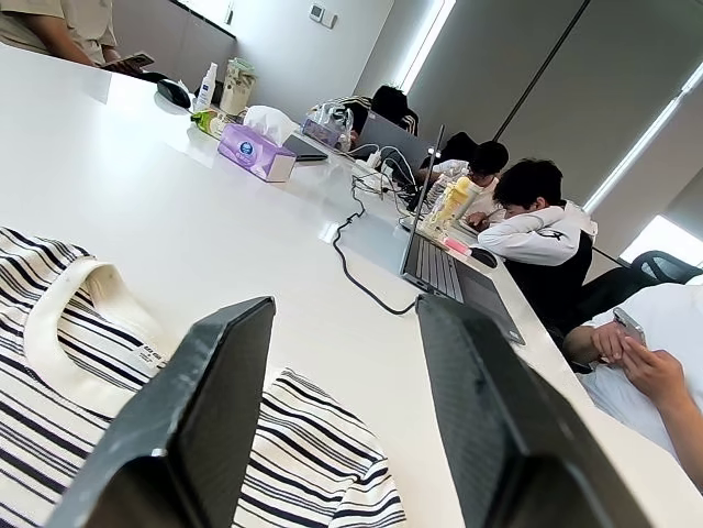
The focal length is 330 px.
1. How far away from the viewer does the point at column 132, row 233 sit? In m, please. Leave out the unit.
0.322
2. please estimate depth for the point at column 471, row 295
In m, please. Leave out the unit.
0.674
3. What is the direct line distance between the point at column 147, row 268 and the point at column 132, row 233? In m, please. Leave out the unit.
0.056
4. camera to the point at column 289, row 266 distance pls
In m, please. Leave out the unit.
0.417
